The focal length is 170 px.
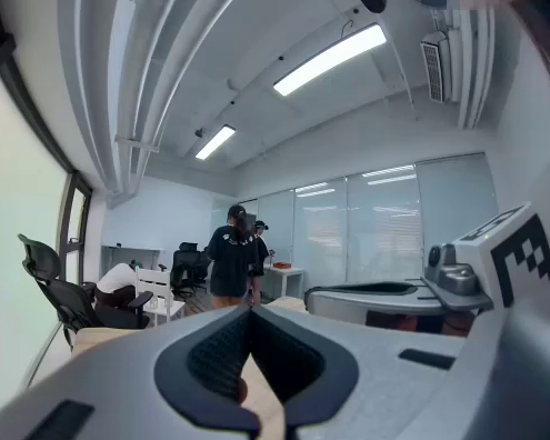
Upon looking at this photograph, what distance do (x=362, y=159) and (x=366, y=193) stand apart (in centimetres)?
59.2

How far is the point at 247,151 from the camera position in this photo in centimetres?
399.1

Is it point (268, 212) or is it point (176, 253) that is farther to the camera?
point (268, 212)

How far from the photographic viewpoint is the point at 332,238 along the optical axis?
9.480 ft

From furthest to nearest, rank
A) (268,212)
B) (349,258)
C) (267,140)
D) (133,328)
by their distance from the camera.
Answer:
(268,212)
(267,140)
(349,258)
(133,328)

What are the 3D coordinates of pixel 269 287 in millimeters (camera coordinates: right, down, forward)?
(-98, 1476, 3498)

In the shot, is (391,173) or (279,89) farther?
(391,173)

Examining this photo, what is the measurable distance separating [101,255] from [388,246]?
179.74 inches

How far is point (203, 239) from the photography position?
399.9 cm

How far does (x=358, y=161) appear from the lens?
8.846 ft

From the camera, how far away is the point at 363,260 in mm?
2495

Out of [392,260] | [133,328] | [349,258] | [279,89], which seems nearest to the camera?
[133,328]

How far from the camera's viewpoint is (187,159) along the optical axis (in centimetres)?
380.6

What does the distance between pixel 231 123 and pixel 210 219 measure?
244.8cm

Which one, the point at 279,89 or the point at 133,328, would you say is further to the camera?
the point at 279,89

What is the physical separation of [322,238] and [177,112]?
3.433 m

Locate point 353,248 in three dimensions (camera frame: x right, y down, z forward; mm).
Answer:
(1293, 451, 2628)

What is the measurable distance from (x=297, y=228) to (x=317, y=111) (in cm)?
224.9

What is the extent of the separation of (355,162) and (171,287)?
161.46 inches

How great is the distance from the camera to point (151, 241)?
116.37 inches

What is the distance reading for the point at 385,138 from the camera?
7.870 ft

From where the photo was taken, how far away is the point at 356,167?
2.721 meters

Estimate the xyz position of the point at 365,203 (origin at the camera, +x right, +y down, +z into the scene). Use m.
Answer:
(1.462, -0.264, 2.599)
